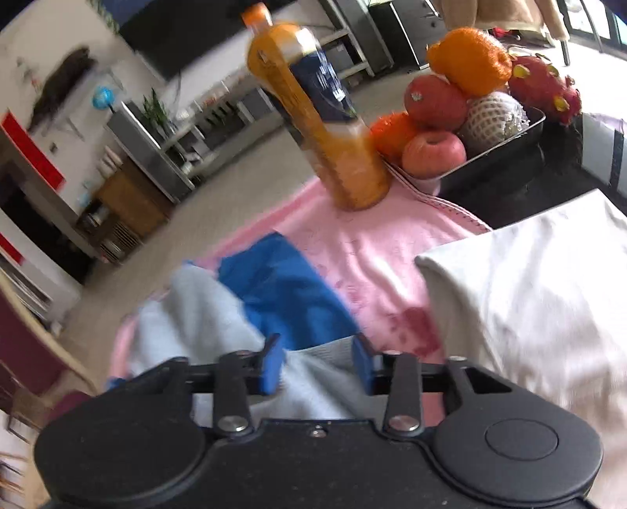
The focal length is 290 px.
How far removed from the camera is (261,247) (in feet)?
1.329

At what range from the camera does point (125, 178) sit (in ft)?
5.690

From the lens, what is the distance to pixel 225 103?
179.6cm

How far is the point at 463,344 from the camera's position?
172 millimetres

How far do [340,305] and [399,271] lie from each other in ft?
0.214

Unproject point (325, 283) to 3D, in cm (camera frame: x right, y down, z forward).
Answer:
(0.4, 1.1, 30.8)

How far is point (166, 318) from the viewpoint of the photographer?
0.395 meters

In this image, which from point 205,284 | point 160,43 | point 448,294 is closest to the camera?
point 448,294

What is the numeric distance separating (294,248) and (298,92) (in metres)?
0.189

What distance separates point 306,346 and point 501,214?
25.6 cm

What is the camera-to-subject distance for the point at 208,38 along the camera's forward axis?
57.98 inches

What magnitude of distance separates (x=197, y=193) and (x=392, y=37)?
186.4cm

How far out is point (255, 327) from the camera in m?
0.317

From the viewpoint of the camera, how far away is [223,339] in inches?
12.52

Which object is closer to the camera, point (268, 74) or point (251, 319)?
point (268, 74)

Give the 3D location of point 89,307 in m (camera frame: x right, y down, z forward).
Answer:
(-2.219, 0.328, 2.169)

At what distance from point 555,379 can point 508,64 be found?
0.343m

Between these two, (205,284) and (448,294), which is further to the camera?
(205,284)

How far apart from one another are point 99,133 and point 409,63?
243.5 centimetres

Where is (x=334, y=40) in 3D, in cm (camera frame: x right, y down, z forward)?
(9.8, -164.0, 159.9)

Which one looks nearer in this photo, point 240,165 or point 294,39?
point 294,39

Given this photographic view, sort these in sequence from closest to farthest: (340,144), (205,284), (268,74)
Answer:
(268,74) → (340,144) → (205,284)

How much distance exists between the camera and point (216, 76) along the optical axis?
1.689 metres
